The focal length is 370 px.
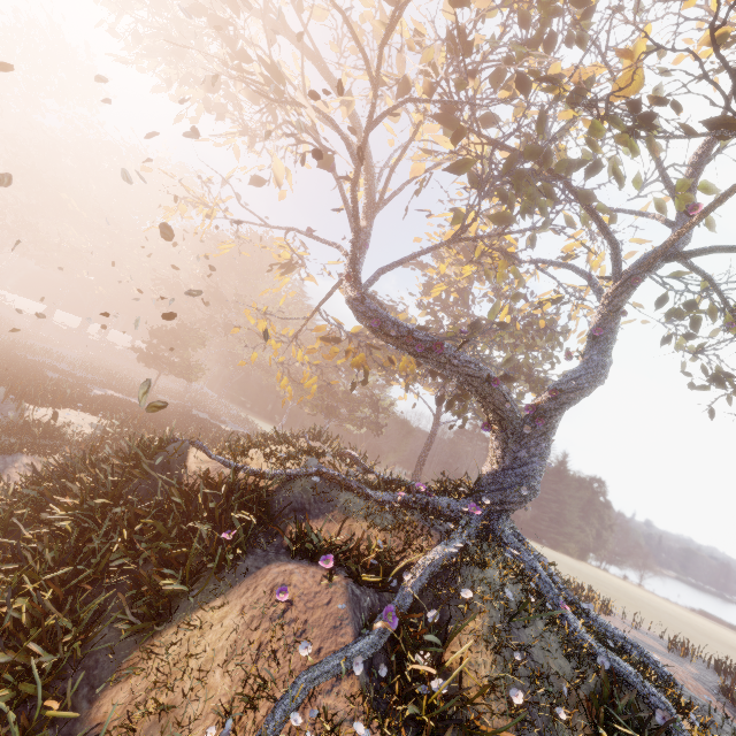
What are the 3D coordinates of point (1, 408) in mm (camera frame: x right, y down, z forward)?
(-17900, 1995, 17984)

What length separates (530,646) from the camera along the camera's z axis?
752 centimetres

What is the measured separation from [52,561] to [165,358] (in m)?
31.9

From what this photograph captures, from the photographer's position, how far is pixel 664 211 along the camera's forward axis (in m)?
12.9

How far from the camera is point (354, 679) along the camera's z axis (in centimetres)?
622

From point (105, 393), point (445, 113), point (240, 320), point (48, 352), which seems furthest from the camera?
point (240, 320)

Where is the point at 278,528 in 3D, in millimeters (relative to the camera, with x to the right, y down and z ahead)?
(-2132, 3838, 8805)

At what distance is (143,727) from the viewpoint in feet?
18.2

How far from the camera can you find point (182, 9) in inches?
252

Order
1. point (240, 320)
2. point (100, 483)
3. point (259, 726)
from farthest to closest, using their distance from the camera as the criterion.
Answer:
point (240, 320), point (100, 483), point (259, 726)

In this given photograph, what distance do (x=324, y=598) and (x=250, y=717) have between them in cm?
219

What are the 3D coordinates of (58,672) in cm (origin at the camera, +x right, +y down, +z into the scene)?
(-501, 492, 595)

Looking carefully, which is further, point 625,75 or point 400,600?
point 625,75

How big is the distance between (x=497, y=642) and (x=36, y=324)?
75.7 metres

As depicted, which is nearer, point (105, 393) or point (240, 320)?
point (105, 393)

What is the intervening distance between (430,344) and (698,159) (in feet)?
42.9

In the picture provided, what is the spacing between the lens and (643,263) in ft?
42.0

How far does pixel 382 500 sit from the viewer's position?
446 inches

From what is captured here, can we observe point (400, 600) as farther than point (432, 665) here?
Yes

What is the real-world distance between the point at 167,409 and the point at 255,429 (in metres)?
30.6

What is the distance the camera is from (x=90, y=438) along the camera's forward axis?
1945 centimetres

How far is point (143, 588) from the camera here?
7.03 metres

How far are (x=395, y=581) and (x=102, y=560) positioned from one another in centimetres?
615
